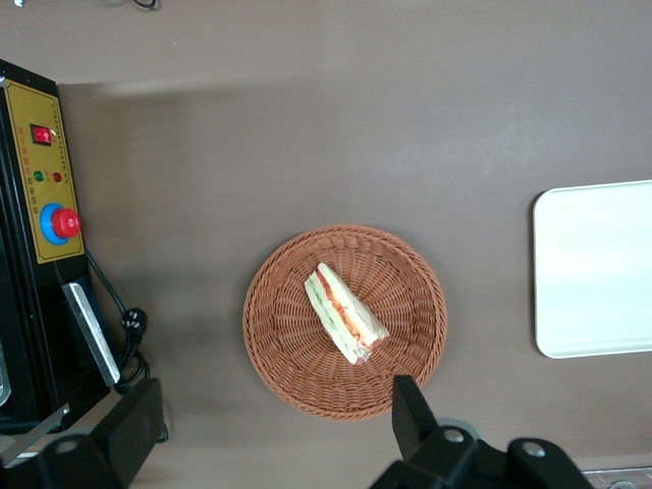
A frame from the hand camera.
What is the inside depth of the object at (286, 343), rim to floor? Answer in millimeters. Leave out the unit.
47
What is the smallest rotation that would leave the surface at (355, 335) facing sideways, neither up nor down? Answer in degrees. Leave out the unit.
42
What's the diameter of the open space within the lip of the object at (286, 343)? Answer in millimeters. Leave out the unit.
273
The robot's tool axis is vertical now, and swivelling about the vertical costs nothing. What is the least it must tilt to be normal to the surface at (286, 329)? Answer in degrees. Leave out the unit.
8
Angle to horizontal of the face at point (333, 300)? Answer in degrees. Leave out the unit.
39
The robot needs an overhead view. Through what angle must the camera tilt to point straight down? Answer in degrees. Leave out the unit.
7
